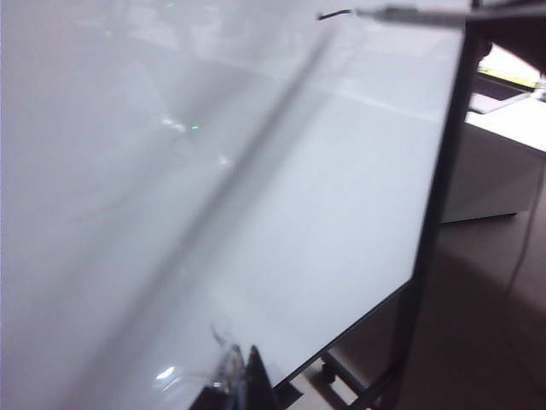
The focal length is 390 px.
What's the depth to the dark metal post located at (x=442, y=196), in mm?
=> 648 mm
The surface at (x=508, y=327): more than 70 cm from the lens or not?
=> yes
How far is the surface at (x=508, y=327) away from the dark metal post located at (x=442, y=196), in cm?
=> 105 cm
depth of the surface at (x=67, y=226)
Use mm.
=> 279 mm
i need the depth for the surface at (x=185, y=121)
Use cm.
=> 30 cm
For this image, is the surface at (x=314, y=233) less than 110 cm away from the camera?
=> yes
